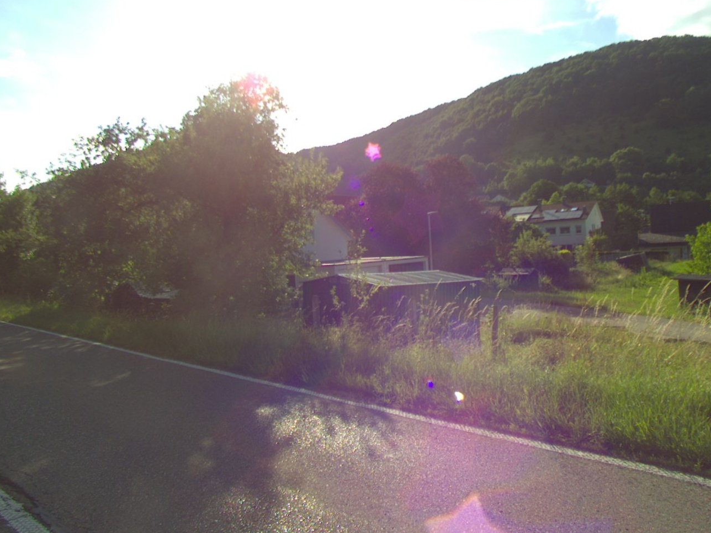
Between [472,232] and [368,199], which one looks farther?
[368,199]

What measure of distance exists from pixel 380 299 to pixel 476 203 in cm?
3038

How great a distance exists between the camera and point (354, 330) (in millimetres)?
9303

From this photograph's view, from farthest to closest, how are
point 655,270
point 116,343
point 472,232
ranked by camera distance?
point 655,270
point 472,232
point 116,343

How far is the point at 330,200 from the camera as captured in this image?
12.6 metres

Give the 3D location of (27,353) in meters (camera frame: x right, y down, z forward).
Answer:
(-5.19, 1.33, 8.98)

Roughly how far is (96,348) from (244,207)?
3.70m

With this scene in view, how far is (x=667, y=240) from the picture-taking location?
250 ft

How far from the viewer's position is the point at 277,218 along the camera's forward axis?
12.0 meters

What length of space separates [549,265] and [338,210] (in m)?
35.8

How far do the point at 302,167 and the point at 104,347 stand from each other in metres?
5.74

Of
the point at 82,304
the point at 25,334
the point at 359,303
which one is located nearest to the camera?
the point at 359,303

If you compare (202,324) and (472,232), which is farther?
(472,232)

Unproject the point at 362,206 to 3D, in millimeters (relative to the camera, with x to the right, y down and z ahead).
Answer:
(564, -4619, 43557)

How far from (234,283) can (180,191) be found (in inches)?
85.8

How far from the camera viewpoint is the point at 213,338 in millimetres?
8577

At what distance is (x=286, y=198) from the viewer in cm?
1178

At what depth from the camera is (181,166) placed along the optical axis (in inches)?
426

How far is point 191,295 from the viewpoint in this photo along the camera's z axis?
1147 cm

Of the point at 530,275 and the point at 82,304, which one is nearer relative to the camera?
the point at 82,304

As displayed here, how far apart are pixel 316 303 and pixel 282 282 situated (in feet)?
4.54

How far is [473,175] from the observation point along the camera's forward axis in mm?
41326

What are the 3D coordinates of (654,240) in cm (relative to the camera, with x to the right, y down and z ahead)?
(4301, -362, 7736)
